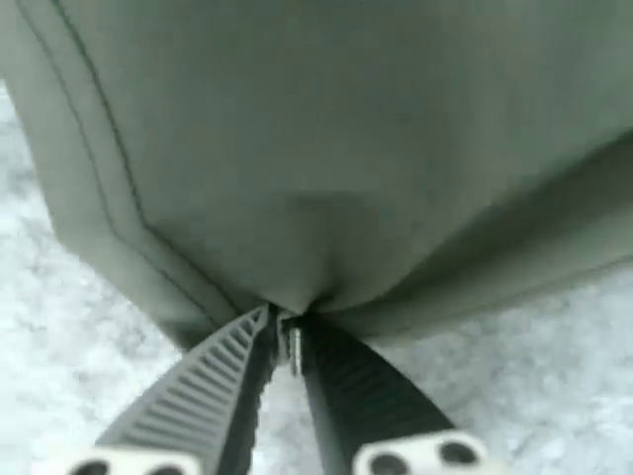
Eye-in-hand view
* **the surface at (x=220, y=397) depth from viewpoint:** 0.09 meters.
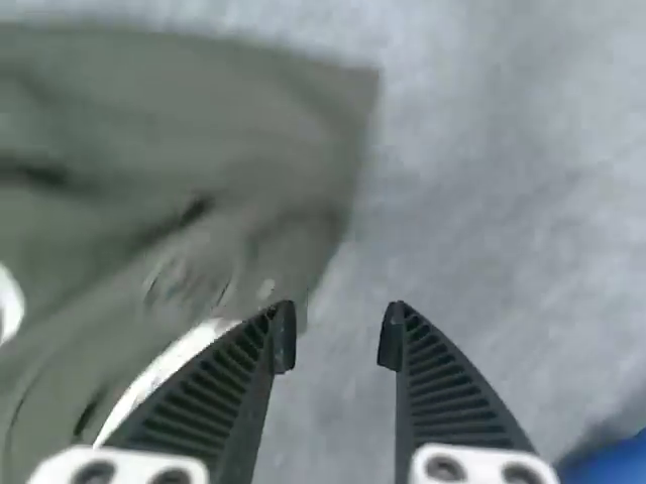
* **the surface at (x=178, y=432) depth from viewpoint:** 0.08 meters.
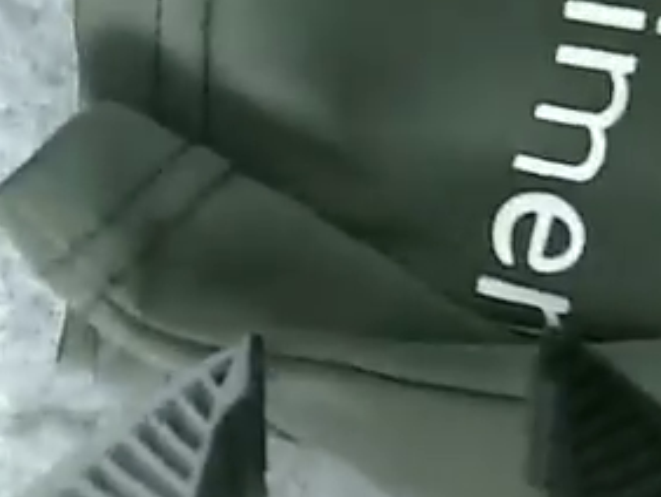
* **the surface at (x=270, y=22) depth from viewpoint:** 0.14 meters.
